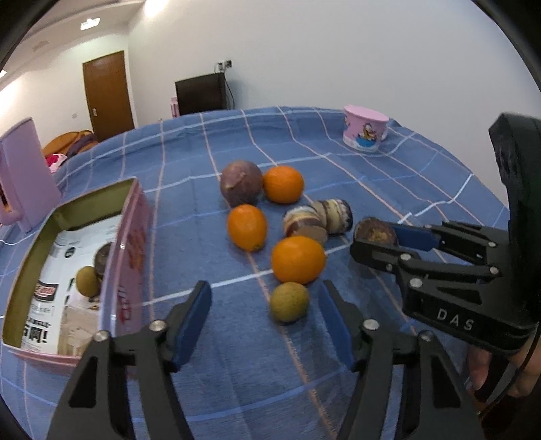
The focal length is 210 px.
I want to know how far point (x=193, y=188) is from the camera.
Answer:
25.9 cm
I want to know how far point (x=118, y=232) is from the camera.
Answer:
12.9 cm
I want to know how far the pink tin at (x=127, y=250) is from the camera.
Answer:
13.4 cm
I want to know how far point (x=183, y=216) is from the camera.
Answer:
21.3 cm
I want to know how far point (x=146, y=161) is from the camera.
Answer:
33.4 cm
